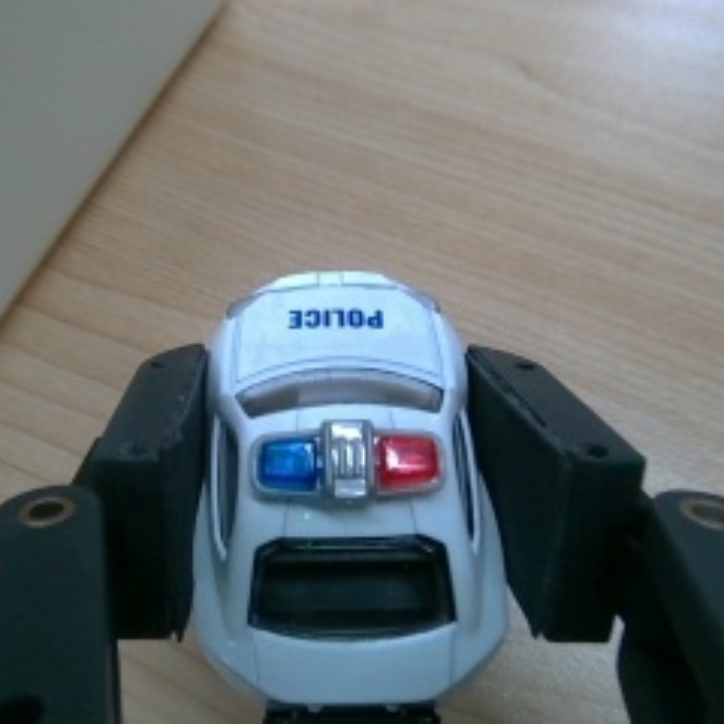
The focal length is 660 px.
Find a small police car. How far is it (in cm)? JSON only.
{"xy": [348, 610], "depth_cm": 7.6}
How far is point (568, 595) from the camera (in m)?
0.074
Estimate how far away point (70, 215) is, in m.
0.165
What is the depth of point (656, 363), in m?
0.136
